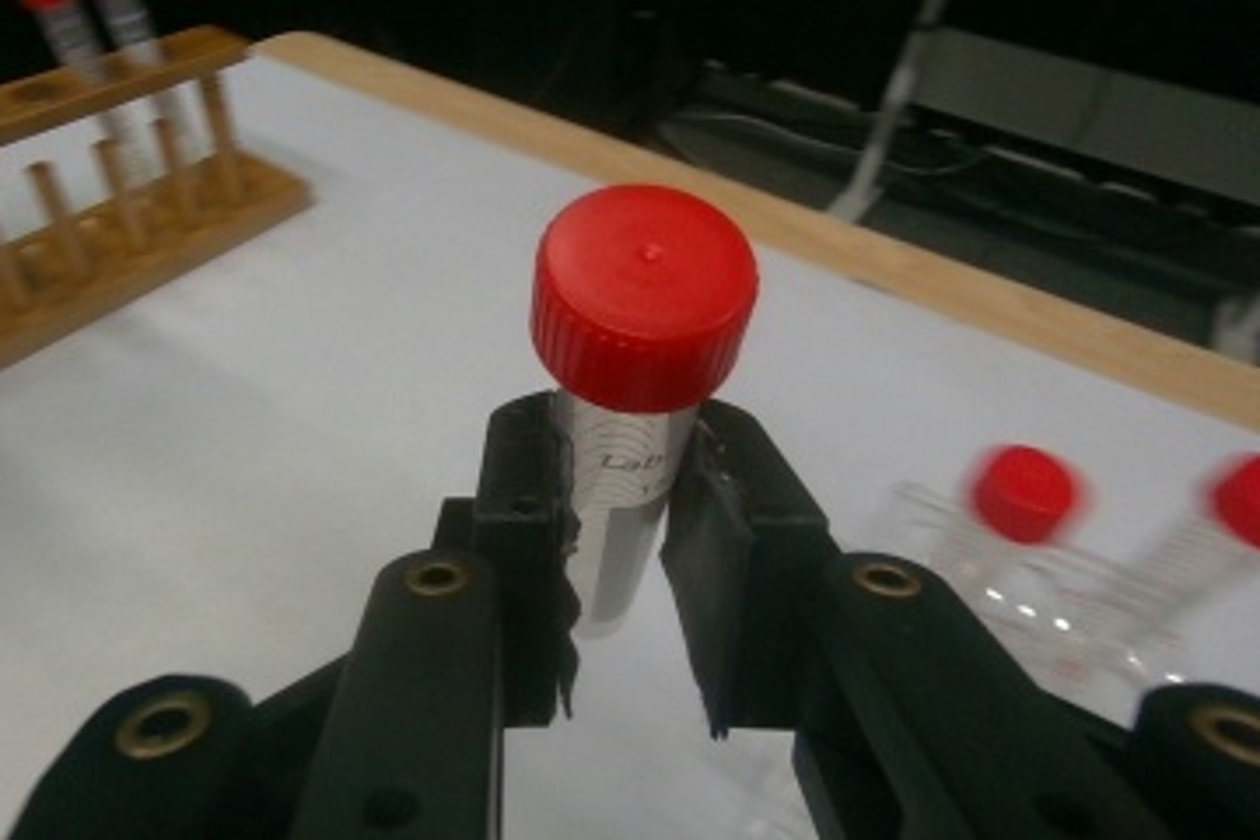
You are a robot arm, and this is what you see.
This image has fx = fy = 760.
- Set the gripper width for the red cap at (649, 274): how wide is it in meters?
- about 0.020 m
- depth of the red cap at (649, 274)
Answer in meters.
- about 0.070 m
